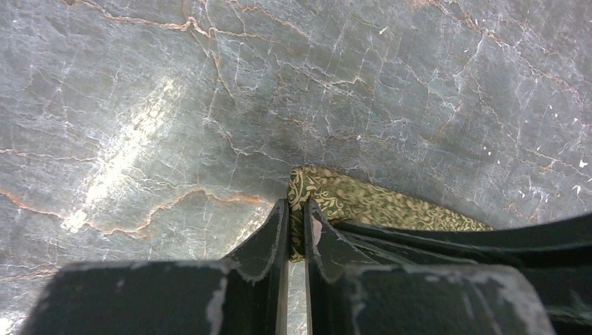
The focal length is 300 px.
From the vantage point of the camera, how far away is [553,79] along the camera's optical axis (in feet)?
0.828

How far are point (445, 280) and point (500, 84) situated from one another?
10.28 inches

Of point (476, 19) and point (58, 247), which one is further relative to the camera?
point (476, 19)

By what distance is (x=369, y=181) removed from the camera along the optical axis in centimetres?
21.6

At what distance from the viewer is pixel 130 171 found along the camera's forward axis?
0.556 feet

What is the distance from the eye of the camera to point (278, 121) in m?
0.189

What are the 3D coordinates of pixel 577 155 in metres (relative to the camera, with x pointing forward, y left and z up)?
(0.279, -0.259, 0.012)

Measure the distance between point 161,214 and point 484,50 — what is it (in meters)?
0.255

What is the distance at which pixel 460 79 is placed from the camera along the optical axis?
224 millimetres

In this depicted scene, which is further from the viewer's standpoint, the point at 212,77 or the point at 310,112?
the point at 310,112

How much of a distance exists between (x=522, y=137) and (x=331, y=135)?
17.6cm

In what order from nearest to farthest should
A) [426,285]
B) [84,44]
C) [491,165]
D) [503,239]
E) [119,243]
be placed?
[426,285] < [503,239] < [84,44] < [119,243] < [491,165]

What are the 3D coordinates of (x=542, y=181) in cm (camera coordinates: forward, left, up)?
(27.1, -22.0, -1.2)

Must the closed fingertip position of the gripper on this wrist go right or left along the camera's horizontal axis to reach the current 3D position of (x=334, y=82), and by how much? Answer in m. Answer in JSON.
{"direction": "right", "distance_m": 0.024}

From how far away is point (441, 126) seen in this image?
22.7 centimetres

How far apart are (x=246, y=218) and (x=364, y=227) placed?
7.7cm

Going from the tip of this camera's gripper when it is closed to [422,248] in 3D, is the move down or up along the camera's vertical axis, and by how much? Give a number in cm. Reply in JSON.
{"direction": "down", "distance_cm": 1.9}

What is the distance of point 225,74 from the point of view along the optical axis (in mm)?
175

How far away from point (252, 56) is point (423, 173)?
0.492 feet

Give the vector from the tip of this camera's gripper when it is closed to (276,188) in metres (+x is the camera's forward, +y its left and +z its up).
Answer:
(0.048, 0.014, 0.006)

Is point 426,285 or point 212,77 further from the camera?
point 212,77

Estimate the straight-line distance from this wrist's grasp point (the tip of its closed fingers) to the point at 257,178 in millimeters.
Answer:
51

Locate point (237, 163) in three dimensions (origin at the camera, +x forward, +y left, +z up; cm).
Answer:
(18.6, 3.9, 0.3)

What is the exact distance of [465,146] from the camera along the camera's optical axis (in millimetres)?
237

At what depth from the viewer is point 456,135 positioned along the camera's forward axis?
9.15 inches

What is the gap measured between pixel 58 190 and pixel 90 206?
0.017m

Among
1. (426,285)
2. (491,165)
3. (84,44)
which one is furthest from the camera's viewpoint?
(491,165)
